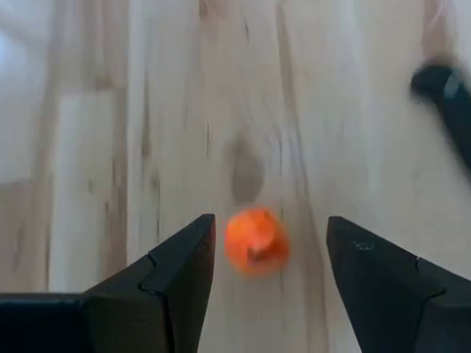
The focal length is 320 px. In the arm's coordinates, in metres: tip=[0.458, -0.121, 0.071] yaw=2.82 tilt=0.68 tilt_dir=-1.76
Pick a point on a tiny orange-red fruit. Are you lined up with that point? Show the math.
Tiny orange-red fruit: at (255, 239)
Spot straight below the gripper: (272, 242)
Error right in the image ≈ -0.008 m
Error up in the image ≈ 0.001 m
Image right, in the arm's axes = (cos(yaw), sin(yaw)) = (cos(2.82), sin(2.82)) = (-0.949, 0.316)
Image up, in the arm's axes = (-sin(yaw), cos(yaw)) = (-0.316, -0.949)
Move = error right * image right + error up * image up = -0.008 * (-0.949, 0.316) + 0.001 * (-0.316, -0.949) = (0.007, -0.003) m
Goal = tip + move = (0.458, -0.121) + (0.007, -0.003) = (0.465, -0.124) m
Length of the move = sqrt(0.007^2 + (-0.003)^2) = 0.008 m
Lined up (within 0.02 m)? 0.008 < 0.02, so yes
